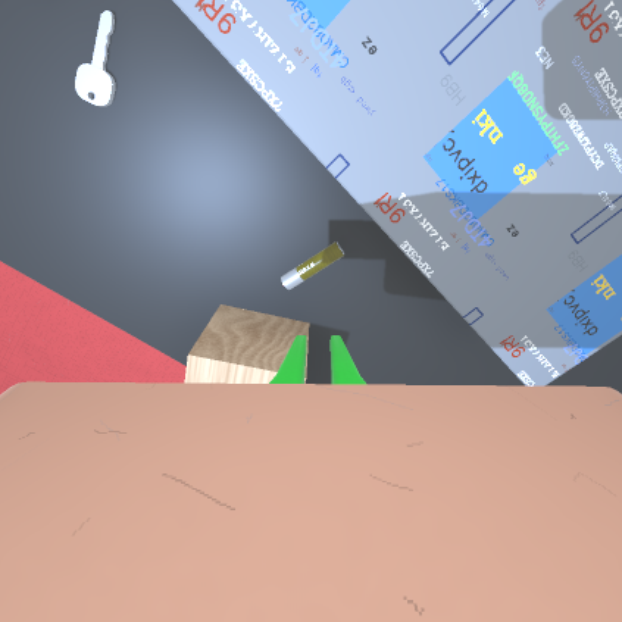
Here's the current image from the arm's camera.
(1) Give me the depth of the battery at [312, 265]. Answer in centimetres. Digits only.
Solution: 21.6
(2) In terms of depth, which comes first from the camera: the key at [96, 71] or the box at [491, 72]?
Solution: box
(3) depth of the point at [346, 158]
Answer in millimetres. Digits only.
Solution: 135
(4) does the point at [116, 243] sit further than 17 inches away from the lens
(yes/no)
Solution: No.
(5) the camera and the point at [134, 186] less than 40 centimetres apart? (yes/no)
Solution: Yes.
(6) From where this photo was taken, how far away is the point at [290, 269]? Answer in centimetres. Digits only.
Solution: 22.8
